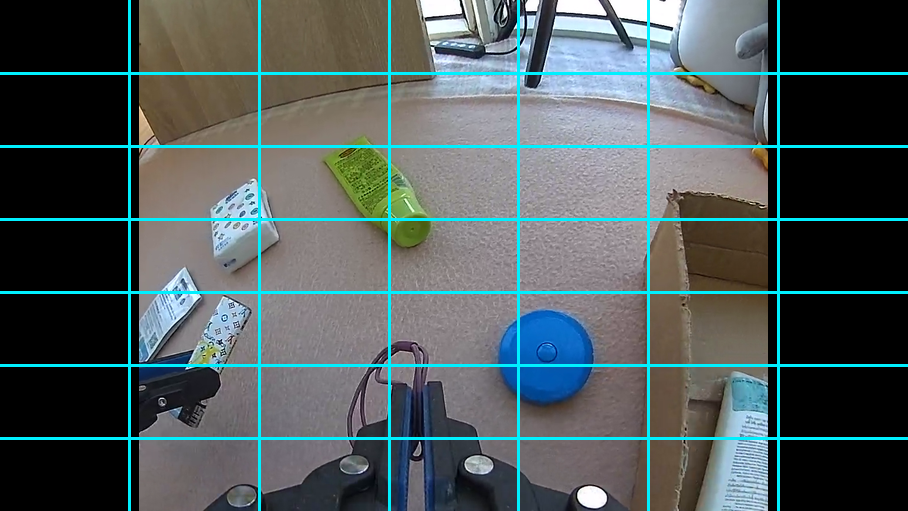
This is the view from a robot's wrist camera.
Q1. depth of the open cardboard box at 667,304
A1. 14.2 centimeters

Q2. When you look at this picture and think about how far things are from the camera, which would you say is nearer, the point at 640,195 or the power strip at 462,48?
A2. The point at 640,195

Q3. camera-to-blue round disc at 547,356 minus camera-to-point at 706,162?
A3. -7.7 centimeters

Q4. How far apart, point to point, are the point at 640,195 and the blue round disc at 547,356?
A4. 14.6 centimeters

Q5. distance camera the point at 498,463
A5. 7.5 centimeters

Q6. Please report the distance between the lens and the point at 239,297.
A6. 24.4 centimeters

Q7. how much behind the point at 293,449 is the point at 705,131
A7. 9.9 centimeters

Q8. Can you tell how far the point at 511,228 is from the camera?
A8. 23.6 centimeters

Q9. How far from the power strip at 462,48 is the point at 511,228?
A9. 29.3 centimeters

